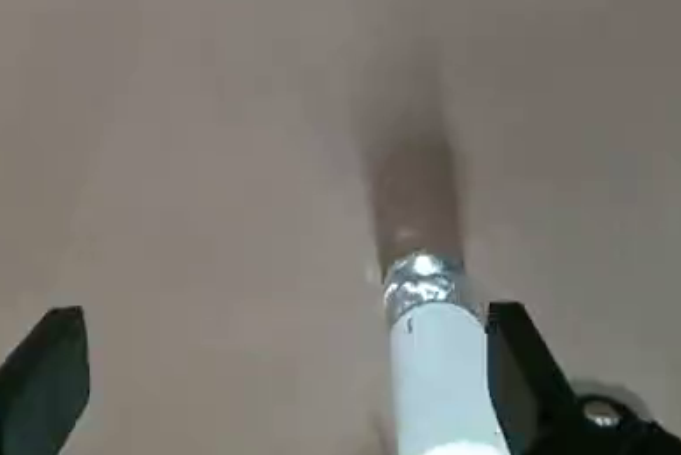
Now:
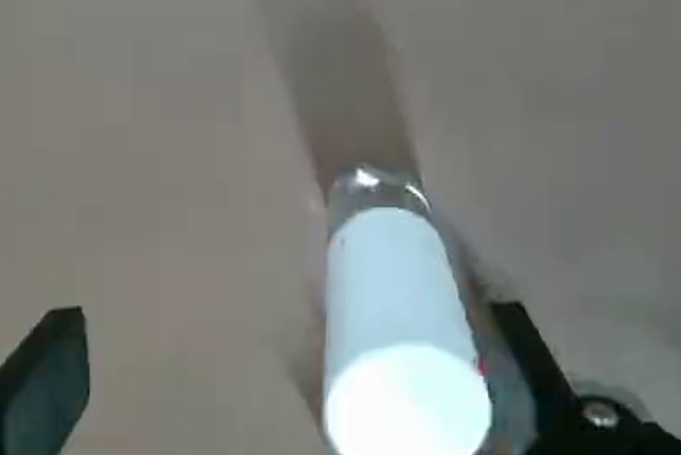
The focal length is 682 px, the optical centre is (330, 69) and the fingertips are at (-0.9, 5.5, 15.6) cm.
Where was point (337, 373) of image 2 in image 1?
out of view
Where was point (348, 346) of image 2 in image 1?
[412, 440]
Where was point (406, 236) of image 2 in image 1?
[455, 332]
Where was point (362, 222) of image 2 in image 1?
[419, 315]
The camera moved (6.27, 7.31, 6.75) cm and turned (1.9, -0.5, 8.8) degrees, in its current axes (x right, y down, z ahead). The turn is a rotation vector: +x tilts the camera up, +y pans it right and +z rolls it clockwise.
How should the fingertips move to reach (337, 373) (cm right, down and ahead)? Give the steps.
Match in image 1: out of view, so can't triangulate
Depth ~ 23.2 cm
Right of the camera = (x - centre x) * depth / focal length = (337 - 330) * 23.2 / 682 = 0.2 cm
Down from the camera = (y - centre y) * depth / focal length = (373 - 69) * 23.2 / 682 = 10.3 cm
Offset = (right, down, depth) - fingertips = (0.2, 10.3, 23.2) - (-0.9, 5.5, 15.6) = (1.1, 4.8, 7.6) cm
Is that point where the fingertips would close? no
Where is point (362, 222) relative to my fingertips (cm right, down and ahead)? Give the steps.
Match in image 1: (419, 315)
Lens distortion: small
Without the rotation = (419, 315) rotated by (-1.9, 0.5, -8.8) degrees = (465, 324)
Parallax in x = 465 - 362 = 103 px
Pixels from centre = 465 - 330 = 135 px
Depth = (focal length * move right - pixels from centre * move ahead) / parallax = (682 * 6.27 - 135 * 6.75) / 103 = (4276.14 - 911.25) / 103 = 3364.89 / 103 = 32.7 cm
Right of the camera = (x - centre x) * depth / focal length = (362 - 330) * 32.7 / 682 = 1.5 cm
Down from the camera = (y - centre y) * depth / focal length = (222 - 69) * 32.7 / 682 = 7.3 cm
Offset = (right, down, depth) - fingertips = (1.5, 7.3, 32.7) - (-0.9, 5.5, 15.6) = (2.4, 1.8, 17.1) cm
Is that point where the fingertips would close? no
